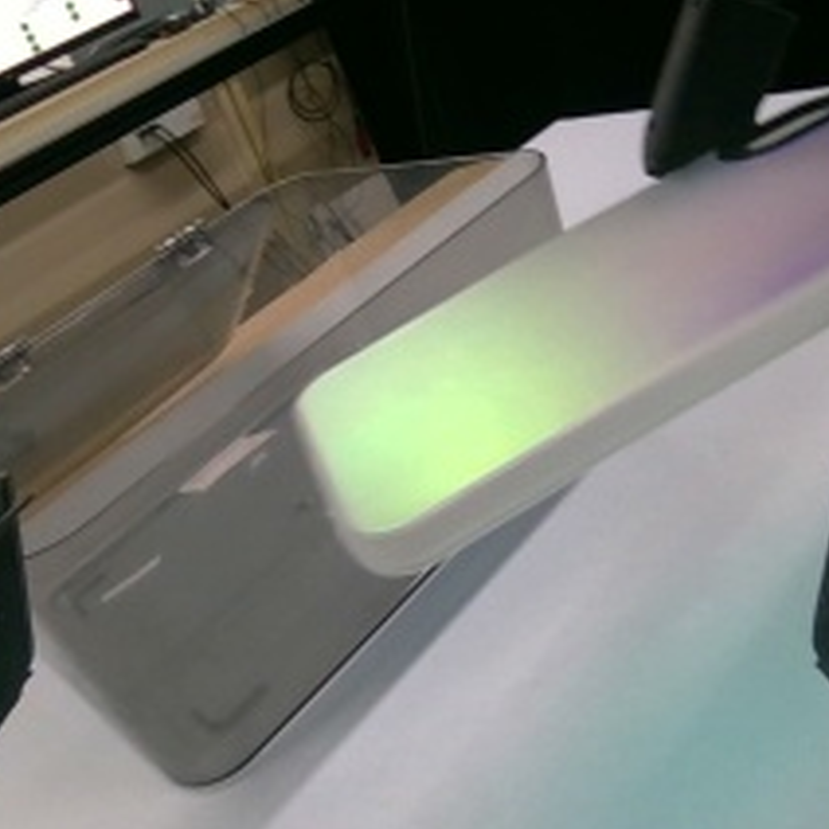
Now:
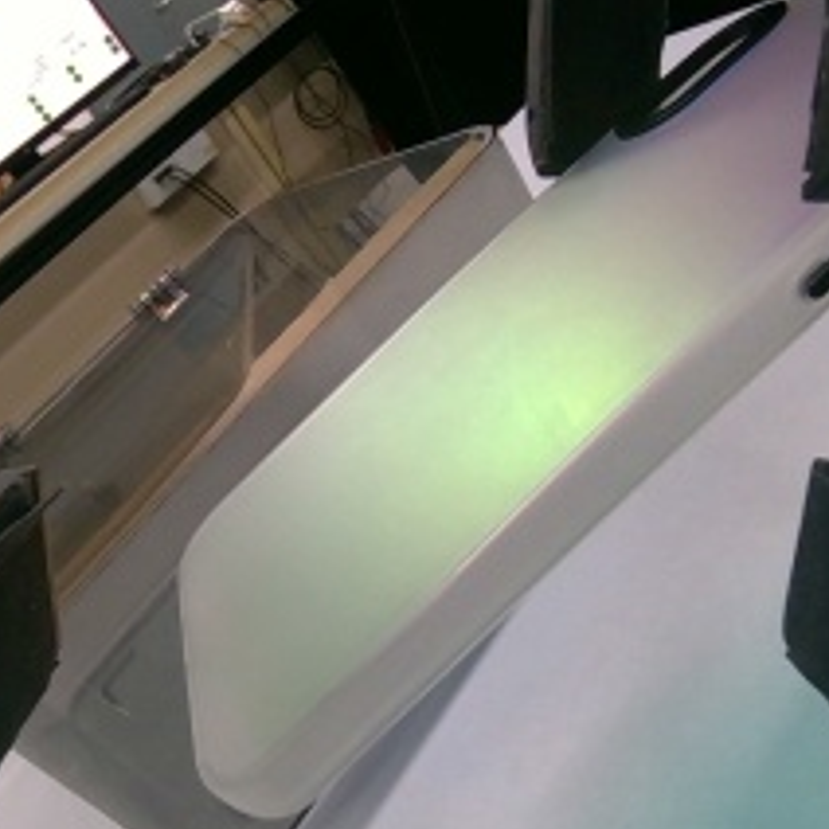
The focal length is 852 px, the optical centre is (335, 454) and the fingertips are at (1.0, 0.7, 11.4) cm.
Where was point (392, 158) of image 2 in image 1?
[402, 166]
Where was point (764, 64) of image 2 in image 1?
out of view
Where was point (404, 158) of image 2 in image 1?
[408, 169]
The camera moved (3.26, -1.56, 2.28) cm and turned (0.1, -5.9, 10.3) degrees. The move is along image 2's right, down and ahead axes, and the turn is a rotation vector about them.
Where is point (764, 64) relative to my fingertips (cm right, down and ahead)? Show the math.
Match in image 1: out of view, so can't triangulate
Estimated depth: about 12.6 cm
Right of the camera = (x - centre x) * depth / focal length = (764 - 335) * 12.6 / 852 = 6.3 cm
Down from the camera = (y - centre y) * depth / focal length = (64 - 454) * 12.6 / 852 = -5.8 cm
Offset = (right, down, depth) - fingertips = (6.3, -5.8, 12.6) - (1.0, 0.7, 11.4) = (5.3, -6.5, 1.2) cm
Between the fingers? no
